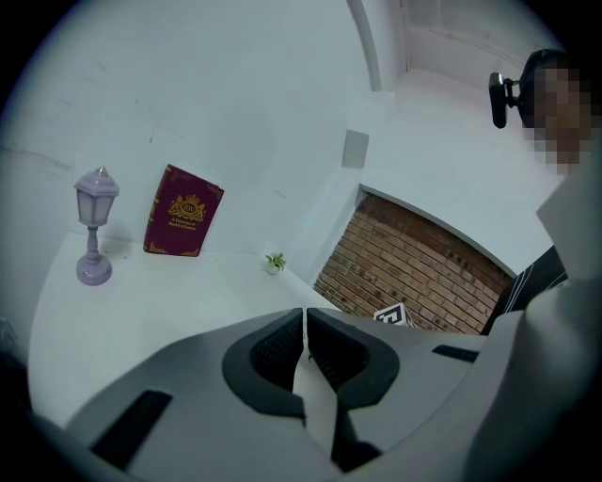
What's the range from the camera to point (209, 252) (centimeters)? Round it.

About 44 cm.

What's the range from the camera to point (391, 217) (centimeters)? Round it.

About 86 cm.

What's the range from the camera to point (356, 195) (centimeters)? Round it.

About 89 cm.

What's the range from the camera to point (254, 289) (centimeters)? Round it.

About 41 cm.

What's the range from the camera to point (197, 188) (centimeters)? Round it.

About 29 cm.

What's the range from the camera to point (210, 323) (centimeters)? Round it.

About 22 cm.

